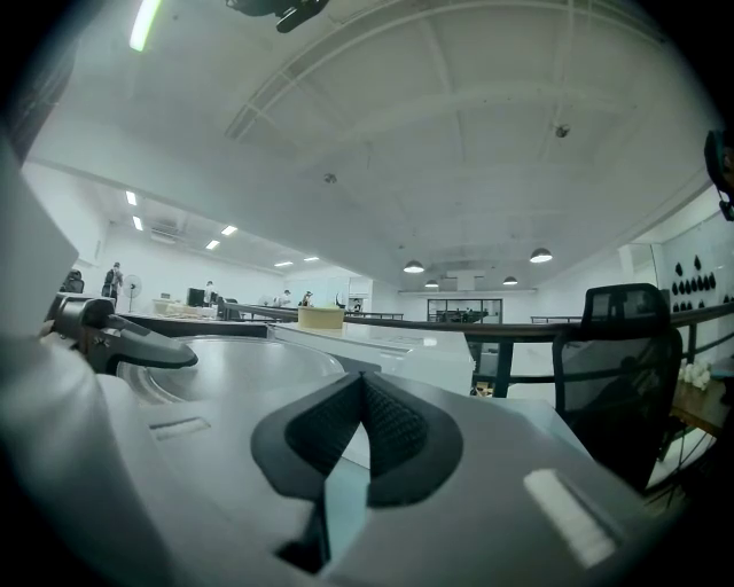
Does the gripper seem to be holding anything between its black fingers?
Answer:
No, it seems to be empty.
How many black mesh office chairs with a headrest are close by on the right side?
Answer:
There is one black mesh office chair on the right.
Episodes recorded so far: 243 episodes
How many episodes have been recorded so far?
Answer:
243 episodes
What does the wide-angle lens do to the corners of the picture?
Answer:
It leaves them dark and distorted.
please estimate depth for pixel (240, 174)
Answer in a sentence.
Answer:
It's about 6.9 ft away.
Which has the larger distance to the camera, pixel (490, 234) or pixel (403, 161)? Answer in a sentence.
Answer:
The more distant is pixel (490, 234).
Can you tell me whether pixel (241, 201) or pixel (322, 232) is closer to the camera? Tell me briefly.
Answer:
Pixel (241, 201), it seems.
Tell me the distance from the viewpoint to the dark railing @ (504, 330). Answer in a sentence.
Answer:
The dark railing @ (504, 330) sits about 1.9 ft away.
